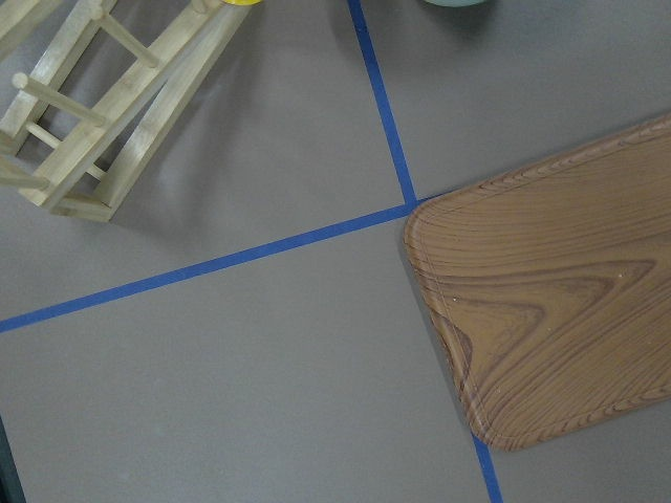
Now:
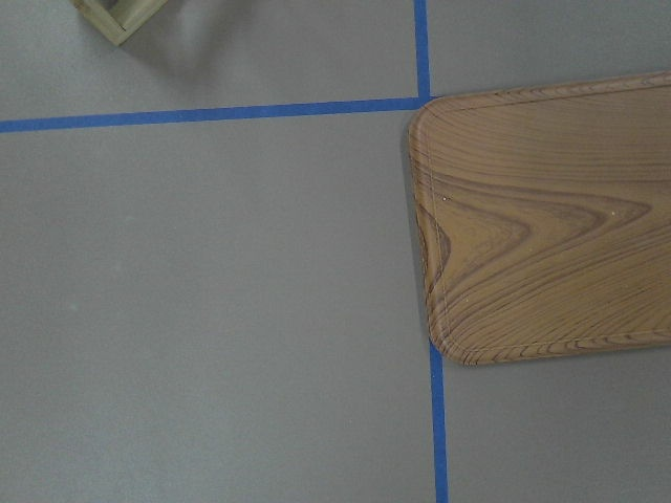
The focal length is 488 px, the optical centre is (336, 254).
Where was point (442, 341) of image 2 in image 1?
[485, 434]
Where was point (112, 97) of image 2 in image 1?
[114, 271]
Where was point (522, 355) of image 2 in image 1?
[564, 430]
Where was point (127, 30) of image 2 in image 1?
[113, 207]
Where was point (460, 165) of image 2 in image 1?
[462, 263]
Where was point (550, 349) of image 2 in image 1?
[590, 418]
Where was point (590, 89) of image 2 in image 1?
[570, 162]
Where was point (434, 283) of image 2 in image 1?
[464, 381]
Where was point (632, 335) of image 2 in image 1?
[665, 388]
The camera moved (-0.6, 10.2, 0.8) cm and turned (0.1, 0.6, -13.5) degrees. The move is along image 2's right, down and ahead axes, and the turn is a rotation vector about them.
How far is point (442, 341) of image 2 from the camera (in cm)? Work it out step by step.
Same point in image 1: (485, 434)
Lens distortion: small
With the camera's turn undone = (485, 434) rotated by (-0.1, -0.6, 13.5) degrees = (434, 464)
Shift in y = 464 − 341 = 123 px
Pixels from centre = 464 − 254 = 210 px
Depth = (focal length × move down − pixels from centre × move ahead) / shift = (488 × 10.2 − 210 × 0.8) / 123 = (4977.6 − 168) / 123 = 4809.6 / 123 = 39.1 cm
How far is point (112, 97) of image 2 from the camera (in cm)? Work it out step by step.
Same point in image 1: (114, 271)
Lens distortion: small
With the camera's turn undone = (114, 271) rotated by (-0.1, -0.6, 13.5) degrees = (110, 219)
Shift in y = 219 − 97 = 122 px
Pixels from centre = 219 − 254 = -35 px
Depth = (focal length × move down − pixels from centre × move ahead) / shift = (488 × 10.2 − (-35) × 0.8) / 122 = (4977.6 − (-28)) / 122 = 5005.6 / 122 = 41.0 cm
